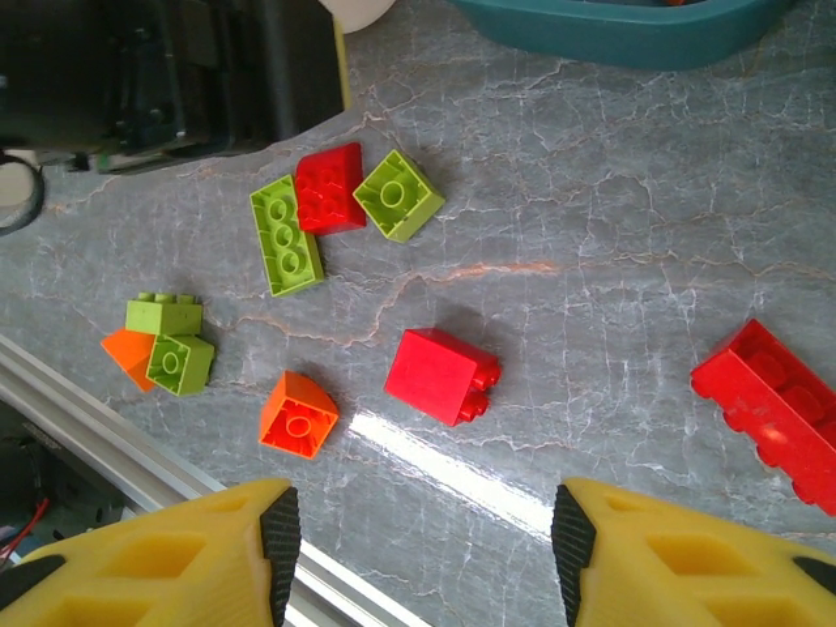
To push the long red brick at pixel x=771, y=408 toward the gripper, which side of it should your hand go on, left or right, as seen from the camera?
right
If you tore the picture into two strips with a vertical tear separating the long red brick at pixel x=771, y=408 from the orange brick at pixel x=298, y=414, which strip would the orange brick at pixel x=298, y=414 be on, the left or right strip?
left
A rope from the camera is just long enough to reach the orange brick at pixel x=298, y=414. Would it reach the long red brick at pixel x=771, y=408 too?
yes
